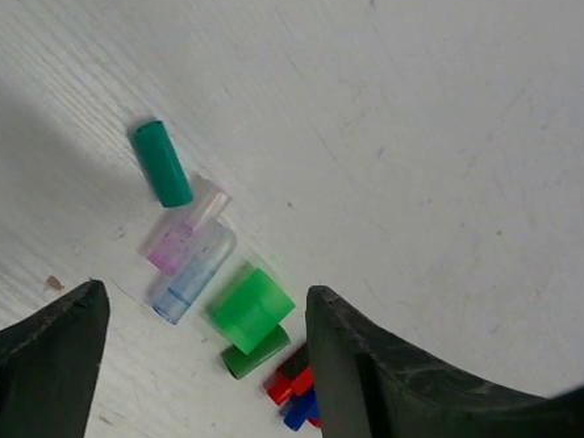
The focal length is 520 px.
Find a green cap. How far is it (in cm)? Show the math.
Position in the image: (254, 308)
Opposite edges: (224, 335), (276, 284)
Size in the image = √((276 - 224)² + (335 - 284)²) = 73 px
True size ≈ 3.1 cm
Distance from the camera = focal length · true size / size in the image = 520 · 3.1 / 73 = 22.1 cm
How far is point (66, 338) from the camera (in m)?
0.117
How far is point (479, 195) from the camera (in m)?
0.281
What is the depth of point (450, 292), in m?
0.295
